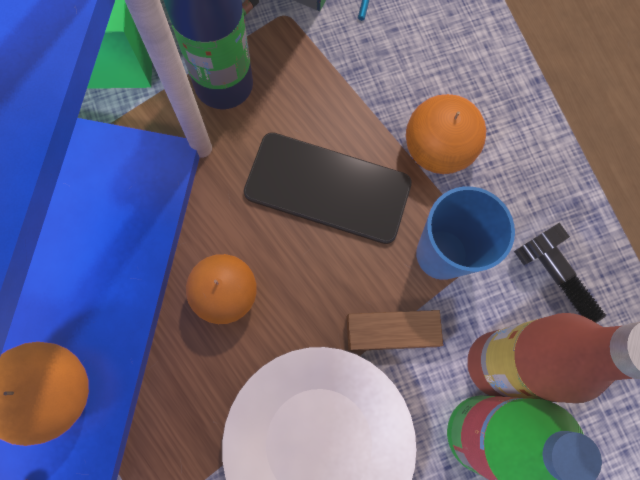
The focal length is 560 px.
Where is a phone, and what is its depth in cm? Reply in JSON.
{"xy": [328, 188], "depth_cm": 54.0}
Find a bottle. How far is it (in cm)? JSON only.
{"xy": [555, 359], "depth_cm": 35.6}
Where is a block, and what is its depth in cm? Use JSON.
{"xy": [394, 330], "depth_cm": 49.8}
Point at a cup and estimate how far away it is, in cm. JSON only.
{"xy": [465, 234], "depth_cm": 52.3}
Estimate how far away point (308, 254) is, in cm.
53.2
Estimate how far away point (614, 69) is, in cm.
139.4
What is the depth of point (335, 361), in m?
0.49
